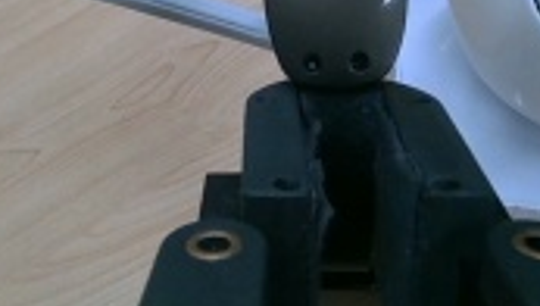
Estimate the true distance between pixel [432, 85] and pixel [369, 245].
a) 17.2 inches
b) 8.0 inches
b

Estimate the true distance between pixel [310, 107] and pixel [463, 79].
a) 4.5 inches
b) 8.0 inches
b

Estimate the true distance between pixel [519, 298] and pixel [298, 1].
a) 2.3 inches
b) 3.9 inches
a

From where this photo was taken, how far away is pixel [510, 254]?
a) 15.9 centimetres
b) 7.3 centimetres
b

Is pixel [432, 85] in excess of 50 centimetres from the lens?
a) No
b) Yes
a

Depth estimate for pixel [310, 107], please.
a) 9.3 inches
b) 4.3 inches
b

